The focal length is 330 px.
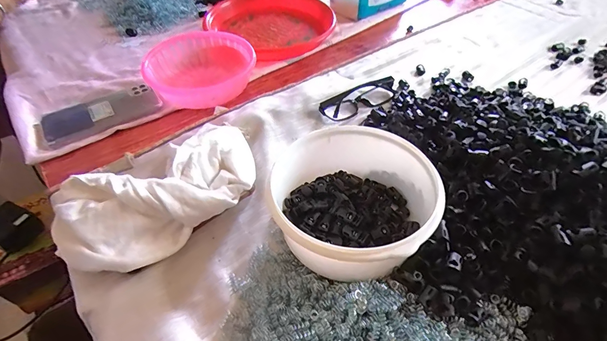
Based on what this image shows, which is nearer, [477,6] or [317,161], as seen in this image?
[317,161]

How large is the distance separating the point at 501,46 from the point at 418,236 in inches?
22.02

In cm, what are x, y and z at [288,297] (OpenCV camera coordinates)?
(-1.4, 11.8, 31.0)

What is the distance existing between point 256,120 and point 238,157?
0.354 feet

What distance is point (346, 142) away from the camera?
0.384 m

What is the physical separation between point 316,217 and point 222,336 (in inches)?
5.63

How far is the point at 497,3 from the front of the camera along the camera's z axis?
781 millimetres

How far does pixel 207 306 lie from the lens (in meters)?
0.321

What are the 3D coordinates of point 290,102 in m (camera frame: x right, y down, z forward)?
(-0.019, -0.106, 0.515)

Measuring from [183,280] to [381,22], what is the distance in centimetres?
67.0

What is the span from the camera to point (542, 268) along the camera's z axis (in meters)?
0.283

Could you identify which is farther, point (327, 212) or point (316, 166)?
point (316, 166)

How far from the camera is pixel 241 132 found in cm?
45.6

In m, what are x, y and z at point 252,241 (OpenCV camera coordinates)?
(-0.057, 0.079, 0.368)

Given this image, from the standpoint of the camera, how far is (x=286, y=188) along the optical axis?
1.222ft

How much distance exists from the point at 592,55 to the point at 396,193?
0.532 m

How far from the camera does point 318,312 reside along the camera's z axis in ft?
0.973

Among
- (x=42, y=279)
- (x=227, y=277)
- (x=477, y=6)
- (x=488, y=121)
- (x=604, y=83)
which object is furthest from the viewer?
(x=477, y=6)

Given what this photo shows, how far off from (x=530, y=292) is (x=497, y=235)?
2.01 inches

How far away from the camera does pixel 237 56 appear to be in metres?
0.610

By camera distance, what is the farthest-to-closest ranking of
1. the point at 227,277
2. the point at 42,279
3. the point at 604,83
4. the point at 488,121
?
the point at 42,279, the point at 604,83, the point at 488,121, the point at 227,277

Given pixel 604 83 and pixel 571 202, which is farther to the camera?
pixel 604 83

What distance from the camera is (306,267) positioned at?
1.108 feet
